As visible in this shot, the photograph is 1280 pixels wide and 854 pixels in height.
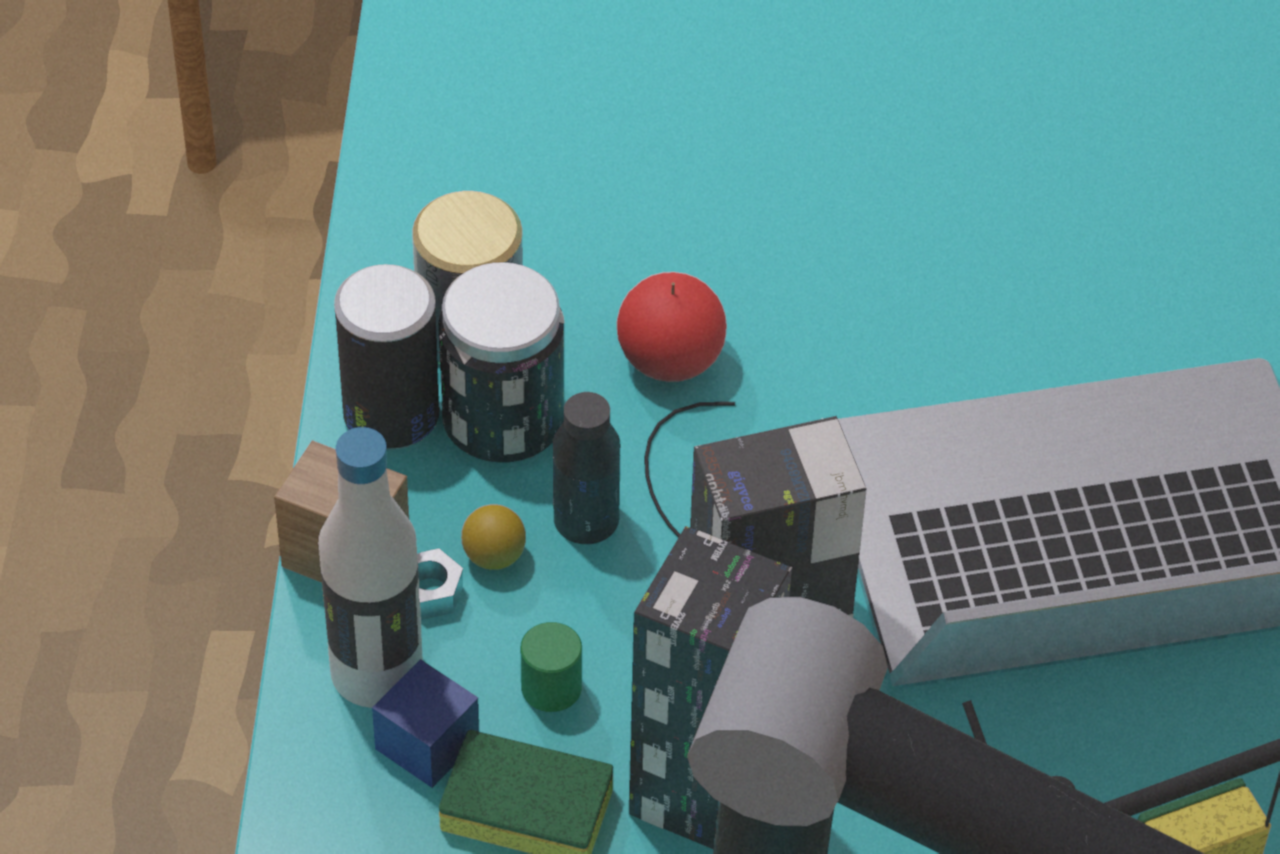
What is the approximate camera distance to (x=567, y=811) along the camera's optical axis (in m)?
2.207

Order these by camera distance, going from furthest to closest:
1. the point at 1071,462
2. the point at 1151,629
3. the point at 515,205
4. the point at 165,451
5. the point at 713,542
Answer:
the point at 165,451
the point at 515,205
the point at 1071,462
the point at 1151,629
the point at 713,542

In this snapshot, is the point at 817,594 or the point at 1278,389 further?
the point at 1278,389

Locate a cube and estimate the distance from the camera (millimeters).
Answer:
[424, 722], 2222 millimeters

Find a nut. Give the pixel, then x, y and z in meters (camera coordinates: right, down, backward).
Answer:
[444,573], at (-0.128, 0.096, -2.338)

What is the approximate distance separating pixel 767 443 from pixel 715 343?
22.6cm

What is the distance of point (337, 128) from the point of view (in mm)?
3432

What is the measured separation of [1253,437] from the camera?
2.420m

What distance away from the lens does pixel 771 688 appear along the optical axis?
158.0cm

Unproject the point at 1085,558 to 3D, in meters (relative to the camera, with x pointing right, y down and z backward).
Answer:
(0.294, 0.087, -2.353)

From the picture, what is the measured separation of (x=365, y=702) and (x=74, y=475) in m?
0.949

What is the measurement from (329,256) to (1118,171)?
22.59 inches

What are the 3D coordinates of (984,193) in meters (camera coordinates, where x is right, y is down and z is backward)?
(0.248, -0.168, -2.573)

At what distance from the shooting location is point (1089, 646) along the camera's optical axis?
2275 mm

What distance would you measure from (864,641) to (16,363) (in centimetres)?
177.2

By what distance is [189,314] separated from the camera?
3.283 meters

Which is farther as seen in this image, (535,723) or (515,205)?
(515,205)

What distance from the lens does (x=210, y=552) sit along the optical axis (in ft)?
10.214

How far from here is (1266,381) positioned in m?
2.451
